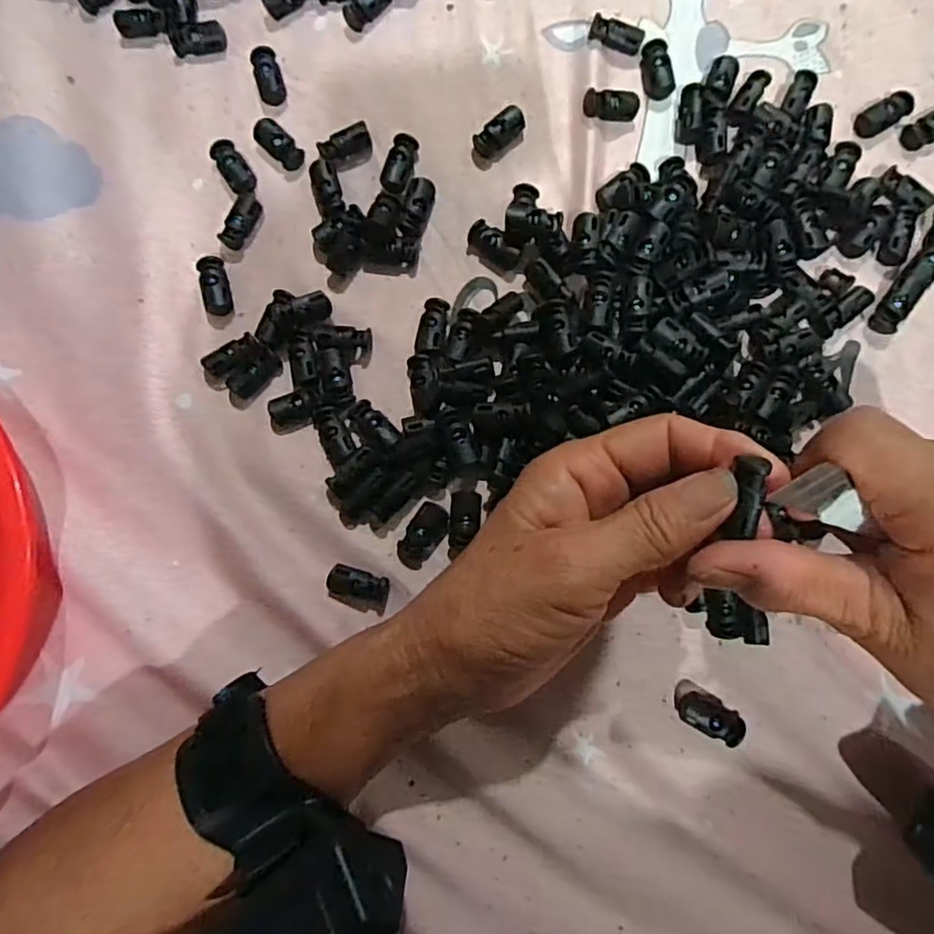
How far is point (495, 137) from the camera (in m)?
0.30
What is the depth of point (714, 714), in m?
0.26
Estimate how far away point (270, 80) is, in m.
0.31
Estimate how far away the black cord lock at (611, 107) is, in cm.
30.0
